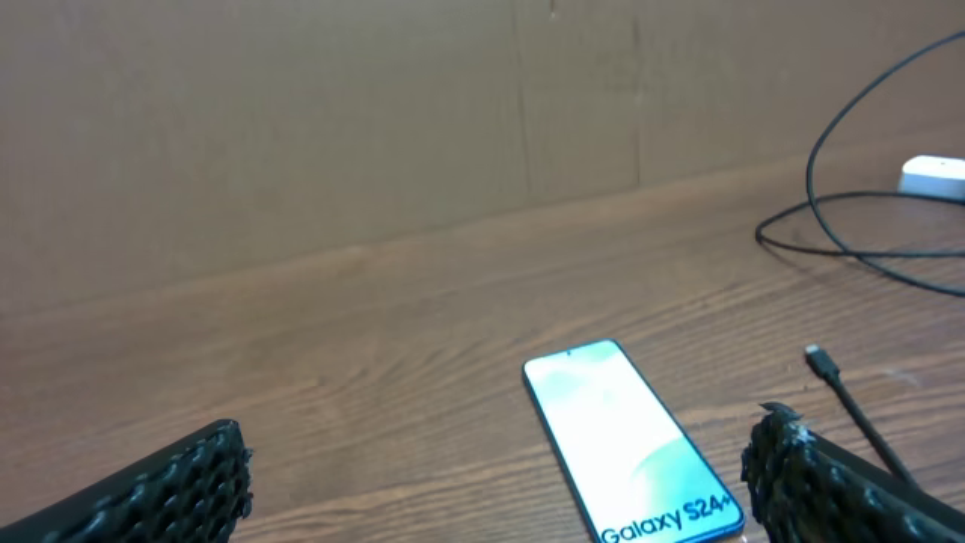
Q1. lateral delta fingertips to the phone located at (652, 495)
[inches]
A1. With respect to the gripper tips, the lateral displacement of the phone located at (652, 495) is 3.5 in to the right.

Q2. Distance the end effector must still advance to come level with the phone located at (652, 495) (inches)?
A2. The approach depth from the fingertips to the phone located at (652, 495) is about 4.2 in.

